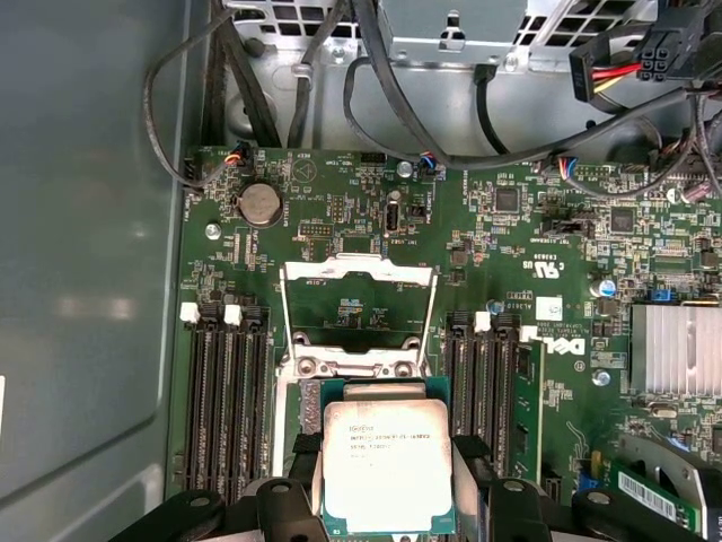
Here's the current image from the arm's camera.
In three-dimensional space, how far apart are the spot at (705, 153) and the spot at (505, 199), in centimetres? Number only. 9.6
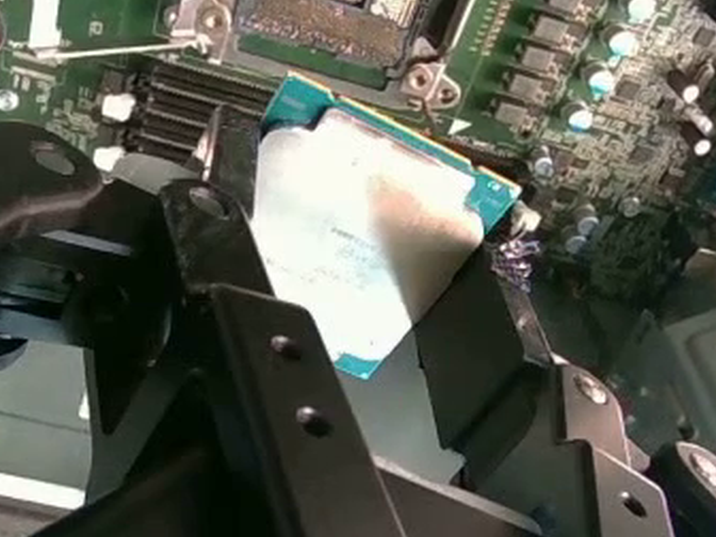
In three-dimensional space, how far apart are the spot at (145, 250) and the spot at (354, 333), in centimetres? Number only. 5.7
